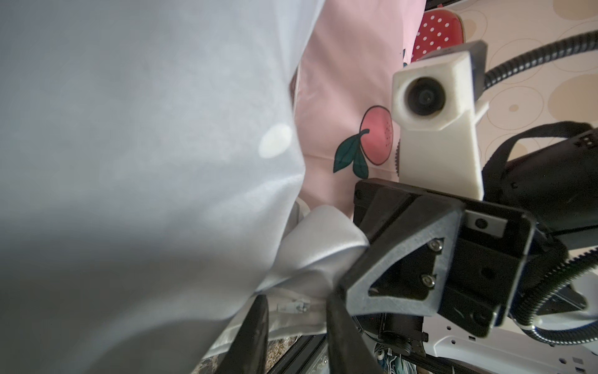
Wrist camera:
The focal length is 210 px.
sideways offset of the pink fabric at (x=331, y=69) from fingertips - right: 28 millimetres
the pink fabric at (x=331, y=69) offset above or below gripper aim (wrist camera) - up: 91 millimetres
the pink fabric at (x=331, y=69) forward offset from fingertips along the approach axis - 133 millimetres
